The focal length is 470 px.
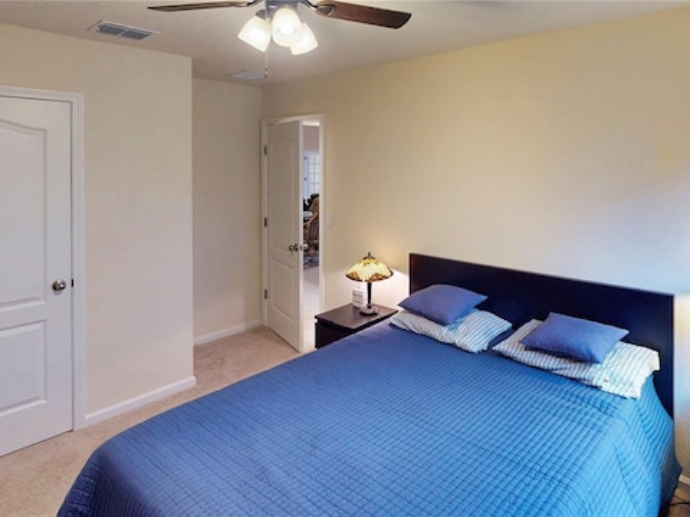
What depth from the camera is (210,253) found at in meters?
4.52

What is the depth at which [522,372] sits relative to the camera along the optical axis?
2247 mm

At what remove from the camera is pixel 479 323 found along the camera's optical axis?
8.81 feet

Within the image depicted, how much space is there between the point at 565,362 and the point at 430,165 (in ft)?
5.29

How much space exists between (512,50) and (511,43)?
44mm

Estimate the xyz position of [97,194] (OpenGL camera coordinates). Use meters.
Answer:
(-1.53, 0.40, -3.05)

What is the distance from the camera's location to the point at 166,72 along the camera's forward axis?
328 cm

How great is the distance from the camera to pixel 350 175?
381 centimetres

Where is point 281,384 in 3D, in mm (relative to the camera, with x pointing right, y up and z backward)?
(-288, -578, -2189)

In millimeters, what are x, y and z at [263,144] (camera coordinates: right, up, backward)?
(-776, 1111, -4645)

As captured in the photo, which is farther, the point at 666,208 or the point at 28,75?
the point at 28,75

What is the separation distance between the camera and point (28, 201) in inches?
111

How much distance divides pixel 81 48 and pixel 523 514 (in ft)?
10.8

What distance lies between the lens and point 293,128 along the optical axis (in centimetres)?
414

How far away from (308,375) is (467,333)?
3.08ft

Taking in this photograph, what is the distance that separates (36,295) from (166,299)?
30.3 inches

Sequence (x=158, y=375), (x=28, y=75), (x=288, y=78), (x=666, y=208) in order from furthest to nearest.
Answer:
(x=288, y=78) > (x=158, y=375) > (x=28, y=75) > (x=666, y=208)

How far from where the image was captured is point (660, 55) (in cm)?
217

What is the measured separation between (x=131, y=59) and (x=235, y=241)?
193 cm

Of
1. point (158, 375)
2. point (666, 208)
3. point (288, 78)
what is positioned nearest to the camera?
point (666, 208)

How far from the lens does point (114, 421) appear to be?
321 centimetres

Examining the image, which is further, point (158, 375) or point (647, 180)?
point (158, 375)

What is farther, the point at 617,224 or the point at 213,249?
the point at 213,249
